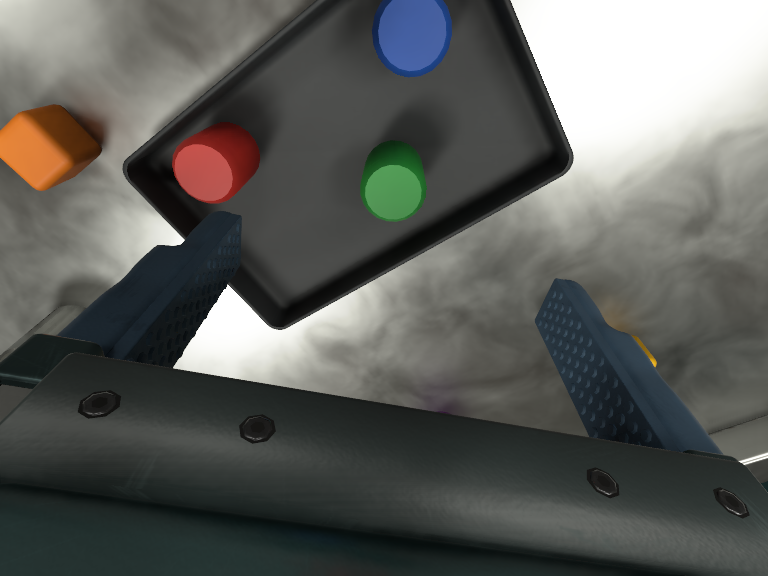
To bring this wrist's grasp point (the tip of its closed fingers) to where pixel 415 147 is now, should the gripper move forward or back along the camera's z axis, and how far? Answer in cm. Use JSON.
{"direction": "forward", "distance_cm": 10.2}

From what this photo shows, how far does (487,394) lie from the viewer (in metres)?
0.364

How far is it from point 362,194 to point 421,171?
0.110 feet

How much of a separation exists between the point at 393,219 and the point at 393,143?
0.155ft

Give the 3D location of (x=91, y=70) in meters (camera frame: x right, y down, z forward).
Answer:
(-0.165, -0.123, 0.239)

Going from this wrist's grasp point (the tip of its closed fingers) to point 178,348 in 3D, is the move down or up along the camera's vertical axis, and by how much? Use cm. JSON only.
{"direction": "down", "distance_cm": 2.1}

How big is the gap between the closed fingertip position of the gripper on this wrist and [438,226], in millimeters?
129

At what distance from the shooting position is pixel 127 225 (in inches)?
11.37

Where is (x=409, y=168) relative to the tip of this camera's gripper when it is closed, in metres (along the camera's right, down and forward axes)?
(0.008, -0.056, 0.066)

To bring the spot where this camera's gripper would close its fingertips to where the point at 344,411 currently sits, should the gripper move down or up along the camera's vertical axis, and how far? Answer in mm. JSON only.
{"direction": "down", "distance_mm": 25}

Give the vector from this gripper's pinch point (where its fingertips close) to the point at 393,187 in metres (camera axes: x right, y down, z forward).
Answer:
(0.000, -0.047, 0.071)

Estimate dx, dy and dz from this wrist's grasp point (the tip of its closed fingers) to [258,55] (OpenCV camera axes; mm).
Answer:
(-67, -109, 56)

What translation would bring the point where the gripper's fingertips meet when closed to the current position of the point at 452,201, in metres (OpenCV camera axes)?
(0.039, -0.049, 0.119)

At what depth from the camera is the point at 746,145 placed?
25.2 centimetres

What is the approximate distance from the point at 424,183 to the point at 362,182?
33 mm

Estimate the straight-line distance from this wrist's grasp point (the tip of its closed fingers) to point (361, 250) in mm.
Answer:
142

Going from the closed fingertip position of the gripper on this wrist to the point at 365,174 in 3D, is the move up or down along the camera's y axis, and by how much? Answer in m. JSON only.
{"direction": "up", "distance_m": 0.054}

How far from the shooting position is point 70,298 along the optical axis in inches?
12.67

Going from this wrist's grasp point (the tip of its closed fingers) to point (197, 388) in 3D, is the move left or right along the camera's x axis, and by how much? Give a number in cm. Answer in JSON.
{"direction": "left", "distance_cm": 3.2}

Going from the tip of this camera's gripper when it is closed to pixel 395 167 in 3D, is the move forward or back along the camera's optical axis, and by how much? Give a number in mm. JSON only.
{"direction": "forward", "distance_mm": 65}
